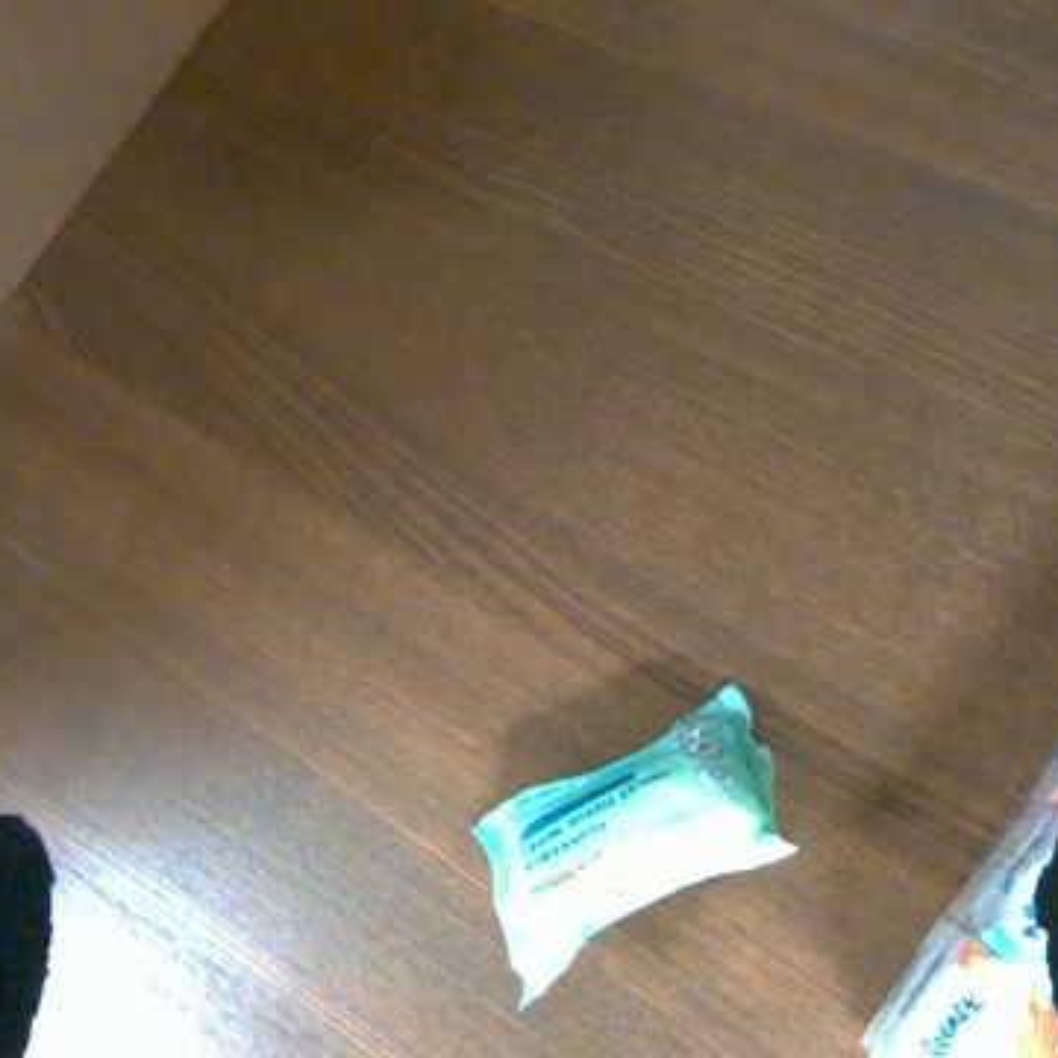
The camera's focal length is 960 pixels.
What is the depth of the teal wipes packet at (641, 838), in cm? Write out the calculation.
Actual size ≈ 11.4 cm
Endpoints: (496, 913), (774, 771)
Size in pixels = √((774 − 496)² + (913 − 771)²) = 312 px
Distance = focal length × actual size ÷ size in pixels = 960 × 11.4 ÷ 312 = 35.1 cm
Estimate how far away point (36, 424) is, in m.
0.49
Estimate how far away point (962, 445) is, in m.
0.40
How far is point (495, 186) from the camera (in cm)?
48.4
